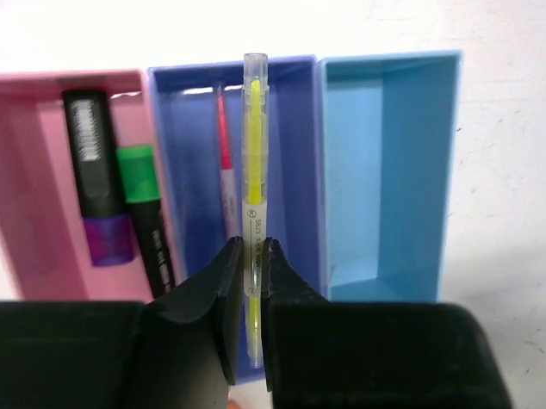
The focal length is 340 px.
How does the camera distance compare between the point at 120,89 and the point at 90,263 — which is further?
the point at 90,263

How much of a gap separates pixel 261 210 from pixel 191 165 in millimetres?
101

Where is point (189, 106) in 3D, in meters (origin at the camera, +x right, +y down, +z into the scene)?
(-0.052, -0.061, 0.208)

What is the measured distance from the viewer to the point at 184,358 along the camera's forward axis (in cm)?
5.3

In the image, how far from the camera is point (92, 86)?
17.6cm

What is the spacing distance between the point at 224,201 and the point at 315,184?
77 mm

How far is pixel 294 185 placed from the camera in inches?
8.26

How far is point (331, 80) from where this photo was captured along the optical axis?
22.5 cm

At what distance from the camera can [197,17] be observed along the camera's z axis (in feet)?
0.66

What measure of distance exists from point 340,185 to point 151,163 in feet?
0.43

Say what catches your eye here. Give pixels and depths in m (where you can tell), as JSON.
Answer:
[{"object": "teal container", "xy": [384, 163], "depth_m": 0.245}, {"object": "thin pink pen", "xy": [225, 163], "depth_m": 0.222}, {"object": "pink container", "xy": [31, 197], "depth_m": 0.174}, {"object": "thin yellow pen", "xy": [255, 163]}, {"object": "black cap", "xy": [94, 179], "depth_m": 0.193}, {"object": "dark blue container", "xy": [294, 153], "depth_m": 0.200}]

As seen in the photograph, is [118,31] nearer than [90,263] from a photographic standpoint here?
Yes

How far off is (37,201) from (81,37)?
9.6 cm

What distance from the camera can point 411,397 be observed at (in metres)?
0.03

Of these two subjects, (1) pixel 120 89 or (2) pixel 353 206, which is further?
(2) pixel 353 206

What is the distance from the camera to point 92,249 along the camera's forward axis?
0.671 feet

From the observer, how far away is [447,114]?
0.585 feet

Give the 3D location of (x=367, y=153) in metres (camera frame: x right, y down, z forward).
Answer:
(0.068, -0.037, 0.245)
